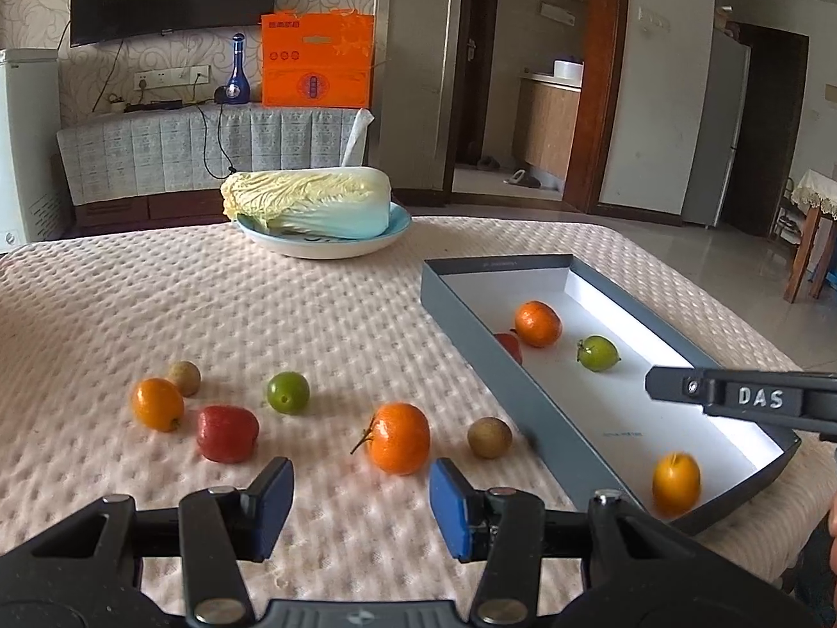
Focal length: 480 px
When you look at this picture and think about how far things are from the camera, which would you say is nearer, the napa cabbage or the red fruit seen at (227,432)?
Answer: the red fruit
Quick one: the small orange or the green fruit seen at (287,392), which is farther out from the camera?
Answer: the green fruit
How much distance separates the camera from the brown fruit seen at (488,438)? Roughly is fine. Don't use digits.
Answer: twenty-seven centimetres
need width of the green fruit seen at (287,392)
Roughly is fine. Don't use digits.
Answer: three centimetres
